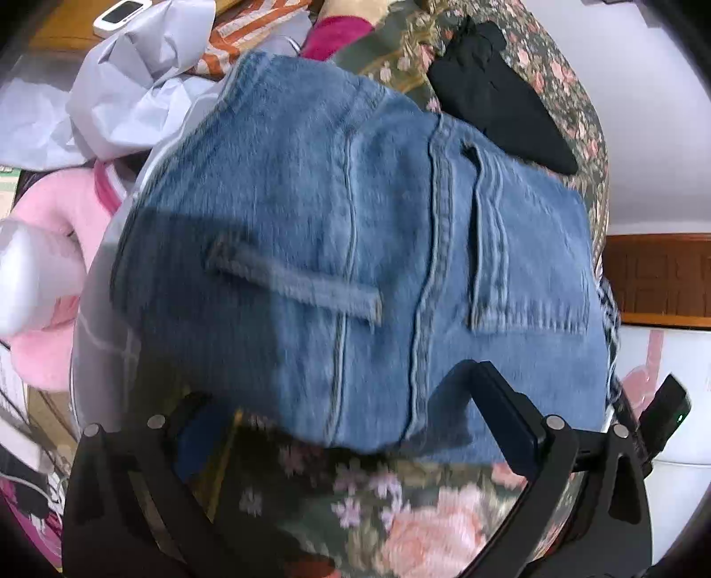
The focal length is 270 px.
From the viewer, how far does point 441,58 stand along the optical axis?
222mm

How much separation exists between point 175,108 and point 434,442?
250 millimetres

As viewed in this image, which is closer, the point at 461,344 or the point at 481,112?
the point at 461,344

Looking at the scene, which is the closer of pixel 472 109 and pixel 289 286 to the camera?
pixel 289 286

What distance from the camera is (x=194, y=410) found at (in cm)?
6.8

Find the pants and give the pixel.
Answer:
(338, 249)

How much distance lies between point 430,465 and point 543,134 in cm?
41.6

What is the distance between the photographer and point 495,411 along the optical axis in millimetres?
78

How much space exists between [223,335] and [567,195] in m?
0.306

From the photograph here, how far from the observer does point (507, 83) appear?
0.289m

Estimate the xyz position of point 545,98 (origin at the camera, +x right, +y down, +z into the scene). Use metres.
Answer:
(0.415, -0.416, 0.386)

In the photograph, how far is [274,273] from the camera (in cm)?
7.8

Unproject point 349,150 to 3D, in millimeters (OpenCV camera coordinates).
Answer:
(-3, -56, 103)

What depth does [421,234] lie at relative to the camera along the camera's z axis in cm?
10.0

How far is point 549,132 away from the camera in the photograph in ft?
0.919

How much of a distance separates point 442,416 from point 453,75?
0.314m

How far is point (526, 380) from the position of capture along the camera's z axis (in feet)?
0.363

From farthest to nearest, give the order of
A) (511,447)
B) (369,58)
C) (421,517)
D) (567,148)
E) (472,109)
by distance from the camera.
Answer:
1. (567,148)
2. (472,109)
3. (369,58)
4. (421,517)
5. (511,447)
